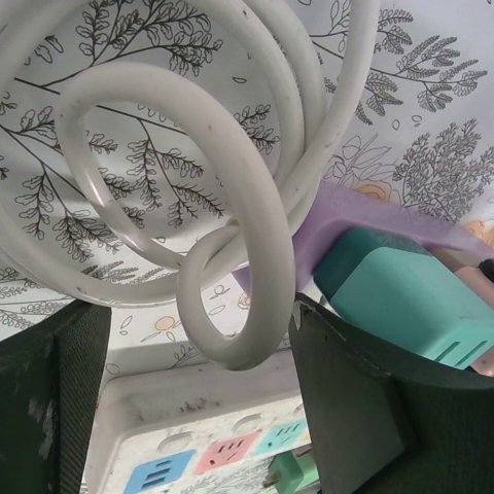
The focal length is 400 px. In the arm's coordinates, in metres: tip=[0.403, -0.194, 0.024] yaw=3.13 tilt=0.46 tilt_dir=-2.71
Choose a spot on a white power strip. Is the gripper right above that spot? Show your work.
White power strip: at (175, 429)
Where the gripper would land: (179, 269)
Gap right in the image ≈ -0.015 m
Gap up in the image ≈ -0.070 m
Image right, in the arm's axes = (cos(yaw), sin(yaw)) = (cos(3.13), sin(3.13)) = (-1.000, 0.012)
Image up, in the arm's axes = (-sin(yaw), cos(yaw)) = (-0.012, -1.000)
Move = gap right × image right + gap up × image up = -0.015 × (-1.000, 0.012) + (-0.070) × (-0.012, -1.000) = (0.016, 0.070) m
Target = tip + move = (0.403, -0.194) + (0.016, 0.070) = (0.419, -0.124) m
Distance to move = √(0.016² + 0.070²) = 0.072 m
Lined up (within 0.02 m)? 0.072 ≥ 0.02, so no
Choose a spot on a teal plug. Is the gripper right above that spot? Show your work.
Teal plug: at (292, 470)
Where the gripper would land: (179, 269)
Gap right in the image ≈ 0.096 m
Gap up in the image ≈ -0.273 m
Image right, in the arm's axes = (cos(yaw), sin(yaw)) = (cos(3.13), sin(3.13)) = (-1.000, 0.012)
Image up, in the arm's axes = (-sin(yaw), cos(yaw)) = (-0.012, -1.000)
Move = gap right × image right + gap up × image up = 0.096 × (-1.000, 0.012) + (-0.273) × (-0.012, -1.000) = (-0.093, 0.274) m
Target = tip + move = (0.403, -0.194) + (-0.093, 0.274) = (0.310, 0.080) m
Distance to move = √((-0.093)² + 0.274²) = 0.289 m
Lined up (within 0.02 m)? 0.289 ≥ 0.02, so no
